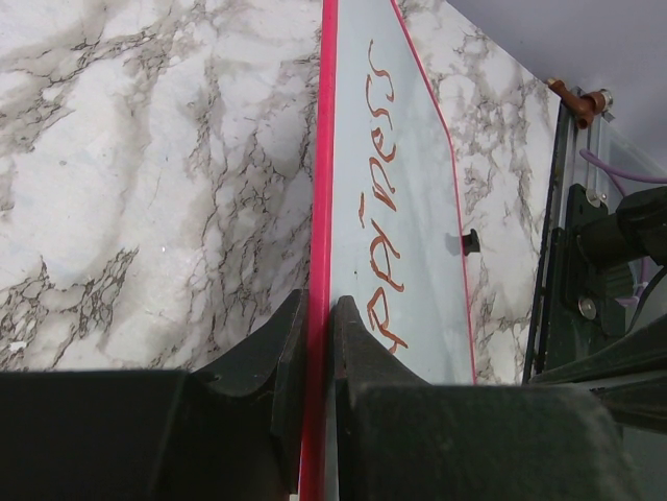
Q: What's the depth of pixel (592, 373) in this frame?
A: roughly 21.5 centimeters
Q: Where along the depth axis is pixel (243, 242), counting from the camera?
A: roughly 33.5 centimeters
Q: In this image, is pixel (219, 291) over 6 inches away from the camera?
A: yep
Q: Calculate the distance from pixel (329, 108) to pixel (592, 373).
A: roughly 19.2 centimeters
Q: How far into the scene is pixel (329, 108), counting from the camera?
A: roughly 17.0 centimeters
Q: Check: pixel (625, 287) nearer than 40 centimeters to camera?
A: nope
